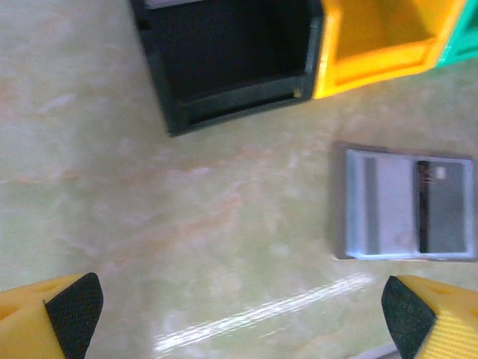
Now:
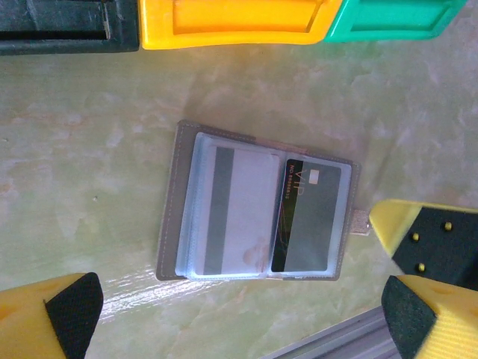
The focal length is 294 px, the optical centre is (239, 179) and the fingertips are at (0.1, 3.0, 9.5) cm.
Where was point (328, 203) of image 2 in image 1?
[456, 192]
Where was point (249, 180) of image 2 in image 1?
[390, 180]
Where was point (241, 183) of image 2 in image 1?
[384, 183]
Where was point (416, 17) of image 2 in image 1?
out of view
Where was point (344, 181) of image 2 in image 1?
[467, 173]
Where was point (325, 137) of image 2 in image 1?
[442, 140]
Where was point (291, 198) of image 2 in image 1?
[425, 192]
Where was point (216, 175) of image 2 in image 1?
[365, 178]
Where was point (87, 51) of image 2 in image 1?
[280, 107]
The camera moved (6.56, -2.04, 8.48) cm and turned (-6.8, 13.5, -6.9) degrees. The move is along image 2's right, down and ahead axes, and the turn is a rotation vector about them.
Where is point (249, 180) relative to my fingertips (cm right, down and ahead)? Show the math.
Match in image 1: (390, 180)
Lens distortion: small
Corrected for the turn = (390, 180) rotated by (6.8, -13.5, 6.9) degrees = (312, 159)
Shift in x = 312 - 249 = 63 px
Pixels from centre = 312 - 239 = 73 px
Depth = (focal length * move right - pixels from centre * move ahead) / shift = (294 * 6.56 - 73 * 8.48) / 63 = (1928.64 - 619.04) / 63 = 1309.6 / 63 = 20.8 cm
Right of the camera = (x - centre x) * depth / focal length = (249 - 239) * 20.8 / 294 = 0.7 cm
Down from the camera = (y - centre y) * depth / focal length = (180 - 179) * 20.8 / 294 = 0.1 cm
From the fingertips = (right, down, depth) - fingertips = (0.7, 0.1, 20.8) - (0.1, 3.0, 9.5) = (0.6, -2.9, 11.3) cm
Would the fingertips close on that exact spot? no
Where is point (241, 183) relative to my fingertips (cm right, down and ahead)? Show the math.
Match in image 1: (384, 183)
Lens distortion: small
Corrected for the turn = (384, 183) rotated by (6.8, -13.5, 6.9) degrees = (306, 161)
Shift in x = 306 - 241 = 65 px
Pixels from centre = 306 - 239 = 67 px
Depth = (focal length * move right - pixels from centre * move ahead) / shift = (294 * 6.56 - 67 * 8.48) / 65 = (1928.64 - 568.16) / 65 = 1360.48 / 65 = 20.9 cm
Right of the camera = (x - centre x) * depth / focal length = (241 - 239) * 20.9 / 294 = 0.1 cm
Down from the camera = (y - centre y) * depth / focal length = (183 - 179) * 20.9 / 294 = 0.3 cm
From the fingertips = (right, down, depth) - fingertips = (0.1, 0.3, 20.9) - (0.1, 3.0, 9.5) = (0.0, -2.7, 11.4) cm
Would the fingertips close on that exact spot? no
